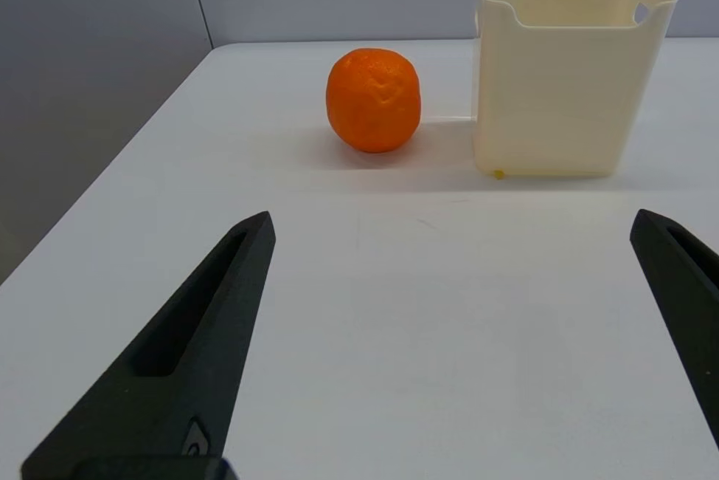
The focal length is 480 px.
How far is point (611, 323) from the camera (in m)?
0.252
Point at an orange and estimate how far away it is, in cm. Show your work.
Pixel: (372, 92)
Opposite edges: (373, 48), (373, 152)
Apparent span = 152 - 48 = 104 px
Actual span ≈ 7.6 cm
Distance = focal length * actual span / apparent span = 480 * 7.6 / 104 = 35.1 cm
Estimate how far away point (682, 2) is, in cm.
56.3
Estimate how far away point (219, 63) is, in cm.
54.1
